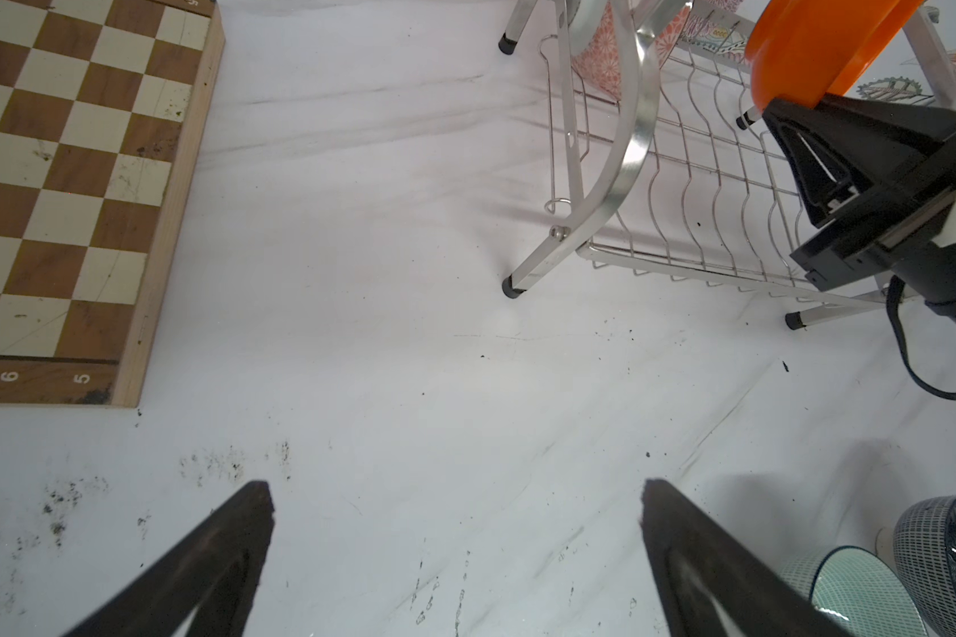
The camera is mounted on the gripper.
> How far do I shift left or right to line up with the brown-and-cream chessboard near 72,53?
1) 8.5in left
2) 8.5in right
1
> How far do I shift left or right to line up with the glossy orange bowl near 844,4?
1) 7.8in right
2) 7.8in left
1
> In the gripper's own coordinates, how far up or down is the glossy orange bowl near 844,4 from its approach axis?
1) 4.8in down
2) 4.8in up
2
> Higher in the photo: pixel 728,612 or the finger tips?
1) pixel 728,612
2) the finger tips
2
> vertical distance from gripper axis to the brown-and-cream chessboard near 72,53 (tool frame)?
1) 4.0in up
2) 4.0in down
1
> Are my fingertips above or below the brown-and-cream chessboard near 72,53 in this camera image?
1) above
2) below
2
